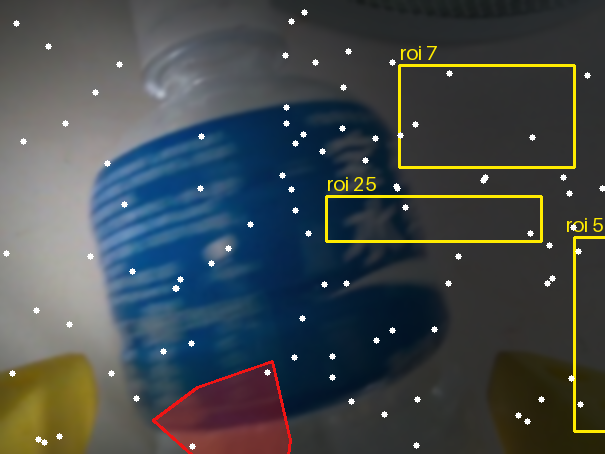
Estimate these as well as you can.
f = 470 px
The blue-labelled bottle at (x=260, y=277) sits 0.071 meters from the camera.
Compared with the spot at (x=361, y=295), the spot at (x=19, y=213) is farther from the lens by 0.057 meters.
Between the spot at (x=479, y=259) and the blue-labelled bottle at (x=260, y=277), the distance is 0.085 meters.
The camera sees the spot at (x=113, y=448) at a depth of 0.125 meters.
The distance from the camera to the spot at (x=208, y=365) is 0.070 meters.
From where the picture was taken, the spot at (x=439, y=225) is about 0.134 meters away.
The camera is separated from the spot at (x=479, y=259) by 0.135 meters.
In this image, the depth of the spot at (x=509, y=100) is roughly 0.138 meters.
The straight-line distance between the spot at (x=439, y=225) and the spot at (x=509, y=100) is 0.043 meters.
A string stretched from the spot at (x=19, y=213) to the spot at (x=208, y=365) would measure 0.090 meters.
